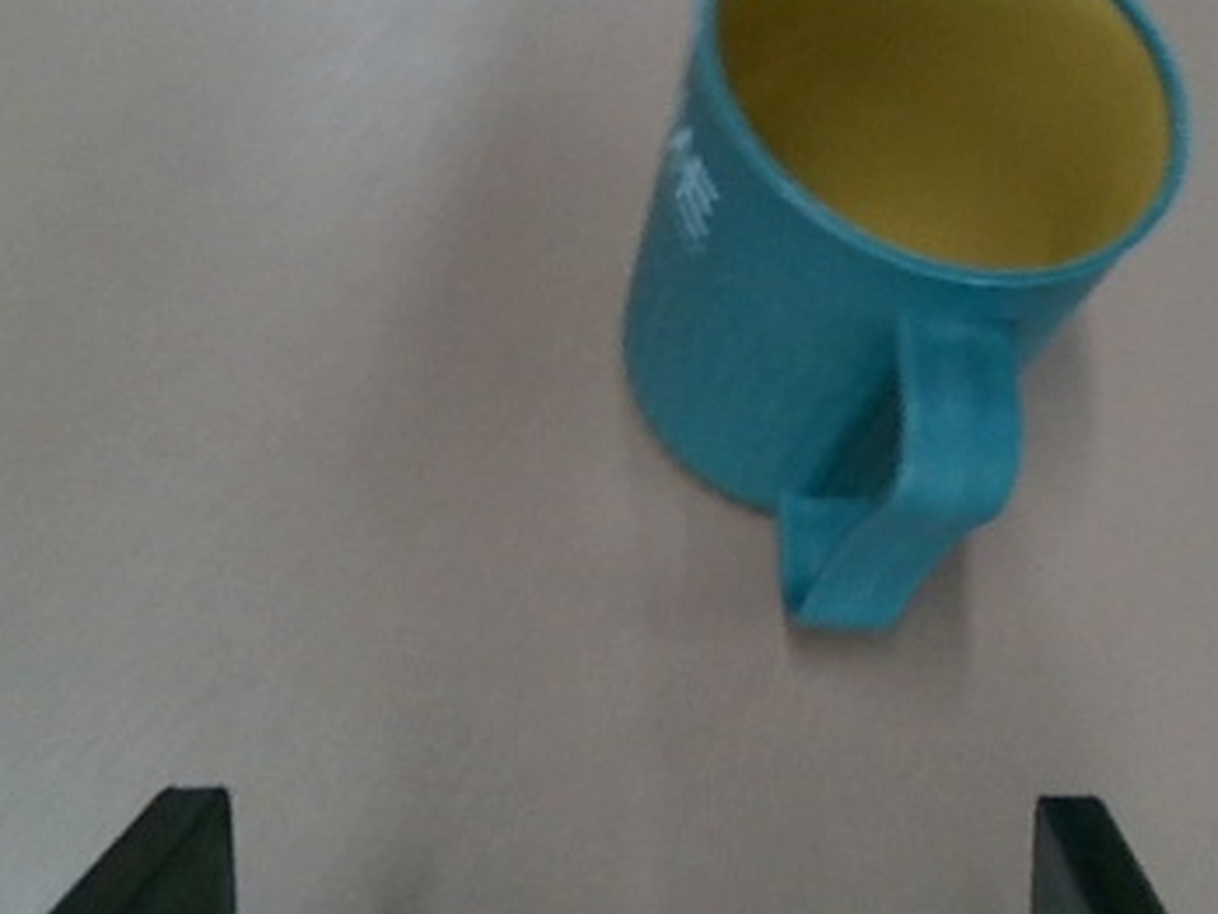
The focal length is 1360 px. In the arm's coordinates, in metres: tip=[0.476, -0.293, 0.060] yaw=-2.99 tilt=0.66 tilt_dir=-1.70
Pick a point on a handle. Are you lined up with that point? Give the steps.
Handle: pixel (859, 555)
Where the gripper would land, going straight down: (581, 897)
Gap right in the image: about 0.037 m
Gap up in the image: about 0.045 m
Image right, in the arm's axes = (cos(yaw), sin(yaw)) = (cos(-2.99), sin(-2.99)) = (-0.989, -0.151)
Image up, in the arm's axes = (-sin(yaw), cos(yaw)) = (0.151, -0.989)
Move = gap right * image right + gap up * image up = 0.037 * (-0.989, -0.151) + 0.045 * (0.151, -0.989) = (-0.030, -0.050) m
Target = tip + move = (0.476, -0.293) + (-0.030, -0.050) = (0.446, -0.343) m
Length of the move = sqrt((-0.030)^2 + (-0.050)^2) = 0.058 m
Lined up (within 0.02 m)? 0.058 >= 0.02, so no
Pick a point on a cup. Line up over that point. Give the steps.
Cup: pixel (929, 134)
Where the gripper would land, going straight down: (581, 897)
Gap right in the image: about 0.056 m
Gap up in the image: about 0.129 m
Image right, in the arm's axes = (cos(yaw), sin(yaw)) = (cos(-2.99), sin(-2.99)) = (-0.989, -0.151)
Image up, in the arm's axes = (-sin(yaw), cos(yaw)) = (0.151, -0.989)
Move = gap right * image right + gap up * image up = 0.056 * (-0.989, -0.151) + 0.129 * (0.151, -0.989) = (-0.036, -0.136) m
Target = tip + move = (0.476, -0.293) + (-0.036, -0.136) = (0.440, -0.429) m
Length of the move = sqrt((-0.036)^2 + (-0.136)^2) = 0.141 m
Lined up to begin with (within 0.02 m)? 0.141 >= 0.02, so no
